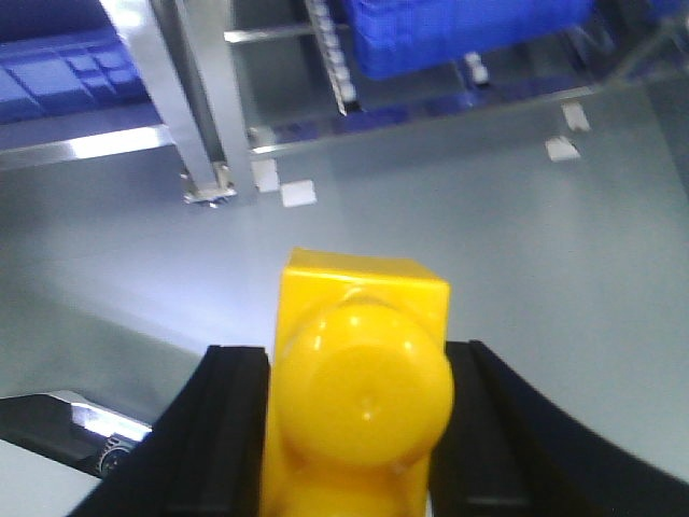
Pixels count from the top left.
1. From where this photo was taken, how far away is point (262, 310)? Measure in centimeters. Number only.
103.5
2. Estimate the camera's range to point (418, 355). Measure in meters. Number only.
0.095
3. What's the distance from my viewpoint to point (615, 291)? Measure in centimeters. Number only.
111.7
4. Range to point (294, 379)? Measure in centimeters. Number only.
9.5
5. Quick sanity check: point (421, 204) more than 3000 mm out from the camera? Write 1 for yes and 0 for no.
0
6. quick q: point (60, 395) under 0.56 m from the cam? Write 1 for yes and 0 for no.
0
